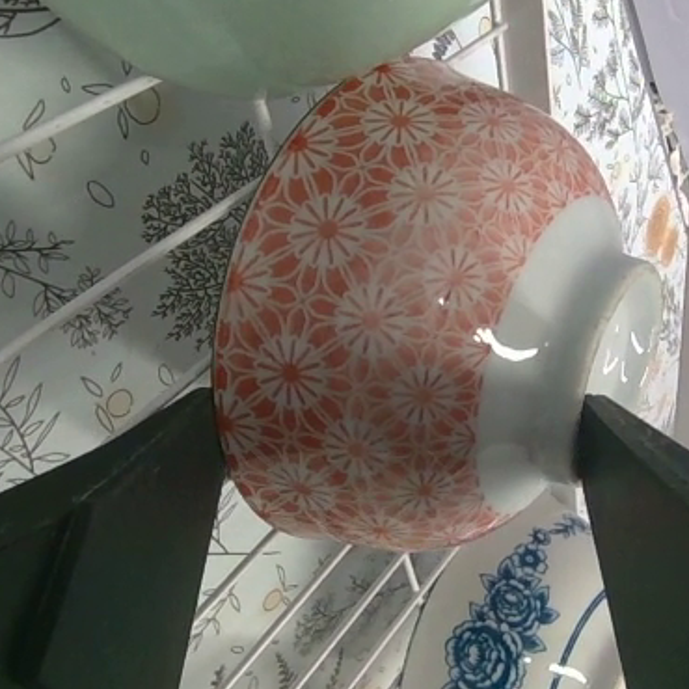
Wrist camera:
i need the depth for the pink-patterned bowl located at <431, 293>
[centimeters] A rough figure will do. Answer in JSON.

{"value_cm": 13}

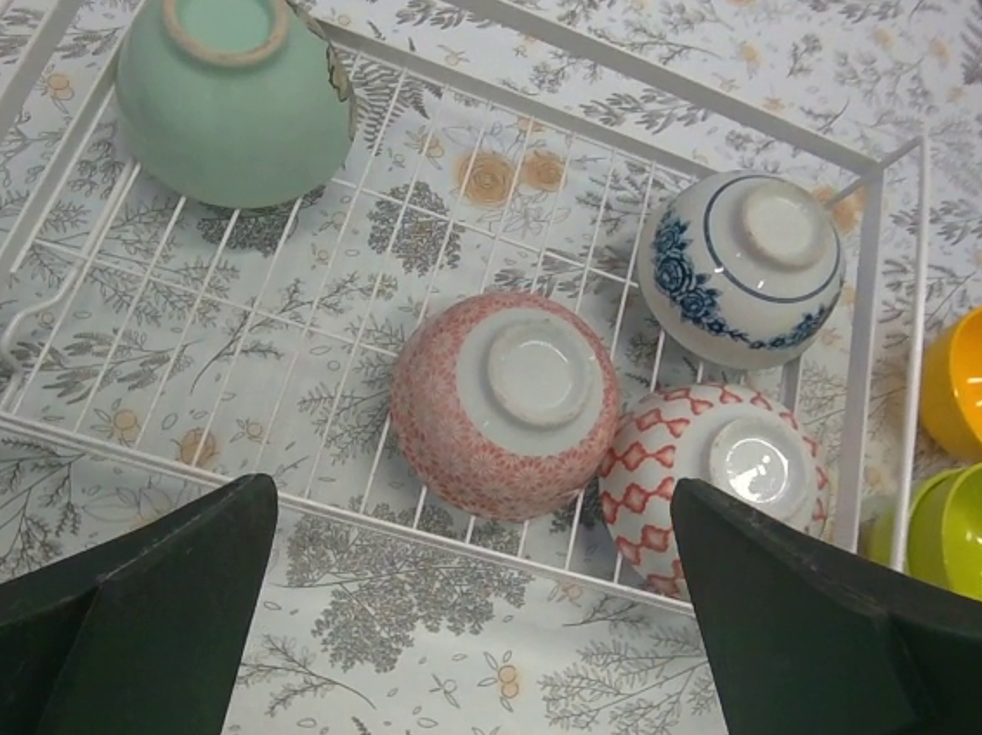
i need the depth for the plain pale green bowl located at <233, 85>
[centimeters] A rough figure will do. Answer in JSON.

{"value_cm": 30}

